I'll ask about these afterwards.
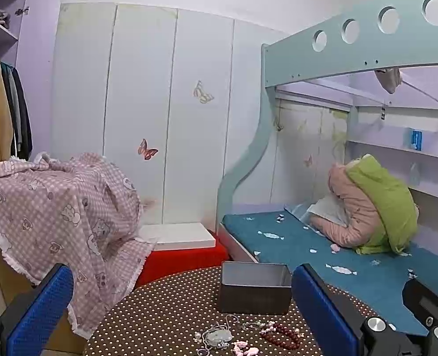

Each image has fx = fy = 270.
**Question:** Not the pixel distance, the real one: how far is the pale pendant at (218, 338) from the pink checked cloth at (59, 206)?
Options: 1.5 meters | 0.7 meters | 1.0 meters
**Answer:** 0.7 meters

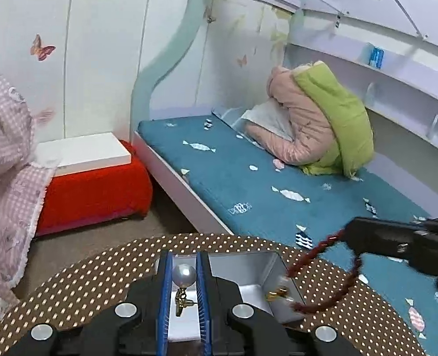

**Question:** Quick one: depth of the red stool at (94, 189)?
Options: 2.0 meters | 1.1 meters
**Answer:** 1.1 meters

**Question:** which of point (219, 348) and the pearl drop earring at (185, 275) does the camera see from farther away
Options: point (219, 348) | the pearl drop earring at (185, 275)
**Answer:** the pearl drop earring at (185, 275)

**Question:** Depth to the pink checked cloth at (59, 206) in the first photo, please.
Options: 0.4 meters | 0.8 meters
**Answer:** 0.8 meters

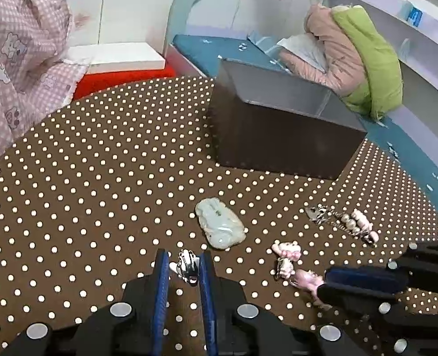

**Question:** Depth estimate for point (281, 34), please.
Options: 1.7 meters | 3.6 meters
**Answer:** 1.7 meters

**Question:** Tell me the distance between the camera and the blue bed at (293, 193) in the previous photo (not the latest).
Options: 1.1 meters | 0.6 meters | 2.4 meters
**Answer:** 1.1 meters

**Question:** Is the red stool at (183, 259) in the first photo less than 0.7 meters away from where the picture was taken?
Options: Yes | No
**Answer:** No

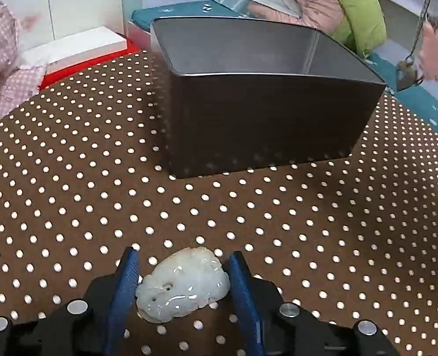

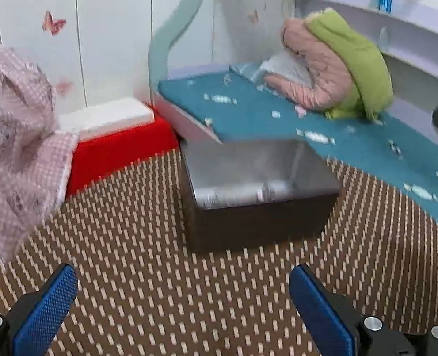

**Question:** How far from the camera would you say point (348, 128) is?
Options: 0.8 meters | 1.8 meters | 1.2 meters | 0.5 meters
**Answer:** 1.2 meters

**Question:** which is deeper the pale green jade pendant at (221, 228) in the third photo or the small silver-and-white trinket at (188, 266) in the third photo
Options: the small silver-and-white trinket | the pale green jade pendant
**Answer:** the pale green jade pendant

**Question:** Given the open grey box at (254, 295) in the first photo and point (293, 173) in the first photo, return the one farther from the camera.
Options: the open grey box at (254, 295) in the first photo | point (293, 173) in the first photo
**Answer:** point (293, 173) in the first photo

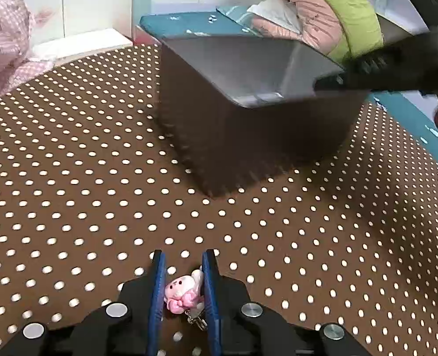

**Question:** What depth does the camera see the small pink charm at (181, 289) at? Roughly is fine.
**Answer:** 0.1 meters.

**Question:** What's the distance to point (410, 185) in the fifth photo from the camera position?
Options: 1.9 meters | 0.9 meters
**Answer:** 0.9 meters

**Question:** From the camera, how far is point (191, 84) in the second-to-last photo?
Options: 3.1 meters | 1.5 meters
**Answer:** 1.5 meters

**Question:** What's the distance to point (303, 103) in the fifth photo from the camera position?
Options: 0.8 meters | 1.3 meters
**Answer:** 1.3 meters

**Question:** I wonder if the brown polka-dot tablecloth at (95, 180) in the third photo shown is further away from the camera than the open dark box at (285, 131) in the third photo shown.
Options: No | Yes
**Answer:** No

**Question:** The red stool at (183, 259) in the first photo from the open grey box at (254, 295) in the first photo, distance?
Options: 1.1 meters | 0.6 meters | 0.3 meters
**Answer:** 1.1 meters

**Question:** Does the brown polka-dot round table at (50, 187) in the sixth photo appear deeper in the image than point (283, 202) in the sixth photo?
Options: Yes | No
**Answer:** No

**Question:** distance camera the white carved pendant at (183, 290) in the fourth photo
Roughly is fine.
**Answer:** 0.1 meters.

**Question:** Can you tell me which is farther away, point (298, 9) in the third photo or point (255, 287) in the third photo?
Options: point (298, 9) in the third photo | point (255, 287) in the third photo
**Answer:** point (298, 9) in the third photo

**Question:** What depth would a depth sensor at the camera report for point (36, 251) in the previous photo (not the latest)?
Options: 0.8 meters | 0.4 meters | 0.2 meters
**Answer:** 0.2 meters

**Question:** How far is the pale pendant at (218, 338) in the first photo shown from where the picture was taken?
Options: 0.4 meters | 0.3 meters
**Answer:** 0.4 meters

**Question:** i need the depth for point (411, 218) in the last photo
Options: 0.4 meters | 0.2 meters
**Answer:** 0.2 meters

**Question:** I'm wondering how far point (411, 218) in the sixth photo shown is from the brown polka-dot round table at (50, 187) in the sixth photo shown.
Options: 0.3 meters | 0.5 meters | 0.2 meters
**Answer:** 0.3 meters

